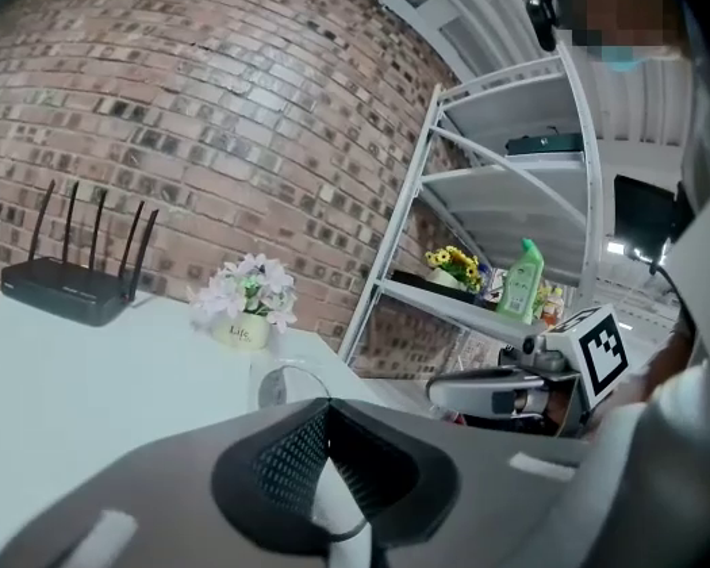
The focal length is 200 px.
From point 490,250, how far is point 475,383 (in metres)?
1.18

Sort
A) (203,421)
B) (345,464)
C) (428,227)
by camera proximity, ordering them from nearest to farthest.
1. (345,464)
2. (203,421)
3. (428,227)

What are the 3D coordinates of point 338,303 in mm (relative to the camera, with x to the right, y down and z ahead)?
(-58, 70, 726)

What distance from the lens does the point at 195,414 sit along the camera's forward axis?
0.17 metres

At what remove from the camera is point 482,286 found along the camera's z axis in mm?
695

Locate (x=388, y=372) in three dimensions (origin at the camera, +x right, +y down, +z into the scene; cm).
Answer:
(17.9, 44.5, 98.1)

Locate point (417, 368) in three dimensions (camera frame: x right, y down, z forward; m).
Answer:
(0.368, 0.481, 1.116)

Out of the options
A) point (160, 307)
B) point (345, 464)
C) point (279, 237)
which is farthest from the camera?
point (279, 237)

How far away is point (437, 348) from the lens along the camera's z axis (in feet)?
3.90

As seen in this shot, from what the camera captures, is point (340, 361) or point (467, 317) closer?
point (467, 317)

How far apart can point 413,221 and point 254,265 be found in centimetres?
70.0

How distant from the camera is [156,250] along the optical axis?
14.85 inches

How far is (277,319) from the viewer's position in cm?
34.4

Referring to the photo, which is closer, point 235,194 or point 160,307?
point 160,307

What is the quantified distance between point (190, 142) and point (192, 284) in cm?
38.9

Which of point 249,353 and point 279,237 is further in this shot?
point 279,237

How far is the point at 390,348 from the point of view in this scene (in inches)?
36.98

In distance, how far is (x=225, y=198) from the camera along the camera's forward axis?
457 mm

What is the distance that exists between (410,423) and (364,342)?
0.79 m

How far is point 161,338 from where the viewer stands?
25.8 cm

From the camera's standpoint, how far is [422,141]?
28.76 inches

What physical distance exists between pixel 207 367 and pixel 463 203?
38.35 inches

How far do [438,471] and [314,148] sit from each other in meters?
0.72
